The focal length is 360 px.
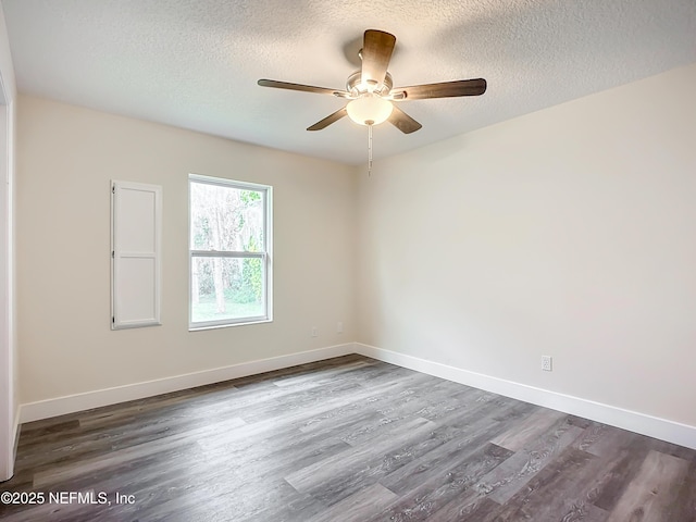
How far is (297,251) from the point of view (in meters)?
4.38

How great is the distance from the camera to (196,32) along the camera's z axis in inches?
80.7

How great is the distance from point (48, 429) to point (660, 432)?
4.34 meters

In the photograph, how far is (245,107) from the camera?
3002 mm

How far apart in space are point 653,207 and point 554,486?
1966 millimetres

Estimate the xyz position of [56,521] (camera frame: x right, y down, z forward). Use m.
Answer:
(-1.38, 1.23, 1.72)

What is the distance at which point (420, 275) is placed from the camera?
4.12 metres

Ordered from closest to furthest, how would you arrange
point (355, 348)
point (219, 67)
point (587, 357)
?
point (219, 67)
point (587, 357)
point (355, 348)

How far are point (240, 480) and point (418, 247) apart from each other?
2871 millimetres

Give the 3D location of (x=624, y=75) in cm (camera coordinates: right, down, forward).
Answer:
(190, -127, 250)

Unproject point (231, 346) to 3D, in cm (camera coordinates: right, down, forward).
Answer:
(-123, 90, 385)

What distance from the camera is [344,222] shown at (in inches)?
190

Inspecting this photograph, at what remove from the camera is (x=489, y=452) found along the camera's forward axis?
234 centimetres

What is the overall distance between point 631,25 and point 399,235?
2730 millimetres

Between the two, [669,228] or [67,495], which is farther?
[669,228]

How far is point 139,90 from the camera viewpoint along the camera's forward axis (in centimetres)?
272

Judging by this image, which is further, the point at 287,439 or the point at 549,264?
the point at 549,264

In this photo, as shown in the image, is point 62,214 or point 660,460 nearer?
point 660,460

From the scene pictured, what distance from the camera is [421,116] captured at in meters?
3.20

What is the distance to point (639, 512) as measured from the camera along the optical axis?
180 cm

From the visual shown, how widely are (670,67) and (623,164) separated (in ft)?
2.09

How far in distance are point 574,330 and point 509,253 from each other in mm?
817

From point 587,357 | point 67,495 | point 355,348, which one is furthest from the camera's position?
point 355,348
